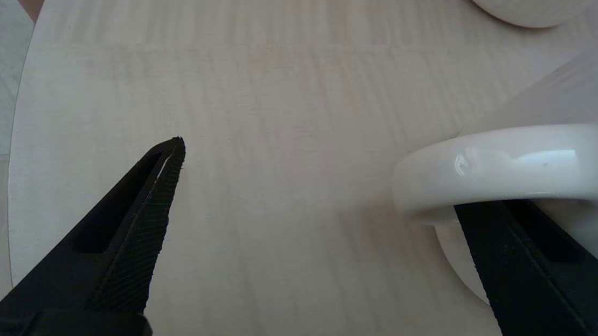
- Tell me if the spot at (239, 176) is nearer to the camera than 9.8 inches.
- yes
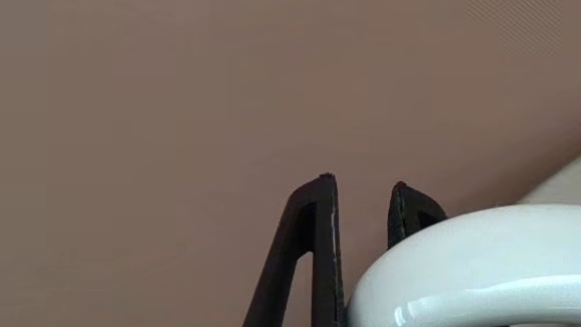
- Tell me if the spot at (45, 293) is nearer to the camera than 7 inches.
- no
